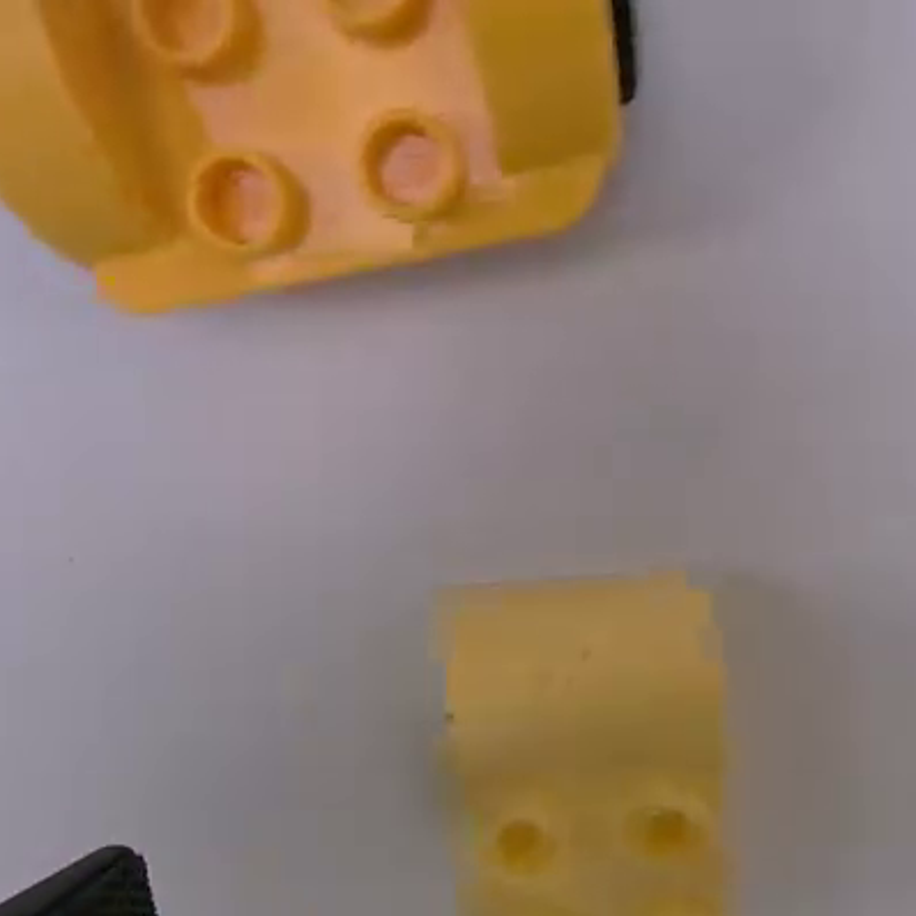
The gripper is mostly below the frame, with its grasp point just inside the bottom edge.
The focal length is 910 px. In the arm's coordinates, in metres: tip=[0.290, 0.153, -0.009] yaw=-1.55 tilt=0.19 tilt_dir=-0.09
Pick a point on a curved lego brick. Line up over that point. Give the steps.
Curved lego brick: at (588, 657)
Going straight down, the gripper lands at: (583, 846)
Gap right in the picture ≈ 0.000 m
Gap up in the picture ≈ 0.022 m
Picture right, in the arm's axes = (cos(yaw), sin(yaw)) = (cos(-1.55), sin(-1.55)) = (0.021, -1.000)
Picture up, in the arm's axes = (-sin(yaw), cos(yaw)) = (1.000, 0.021)
Move = gap right × picture right + gap up × picture up = 0.000 × (0.021, -1.000) + 0.022 × (1.000, 0.021) = (0.022, 0.000) m
Goal = tip + move = (0.290, 0.153) + (0.022, 0.000) = (0.312, 0.153) m
Distance to move = √(0.022² + 0.000²) = 0.022 m
Lined up before moving (within 0.02 m)? 0.022 ≥ 0.02, so no
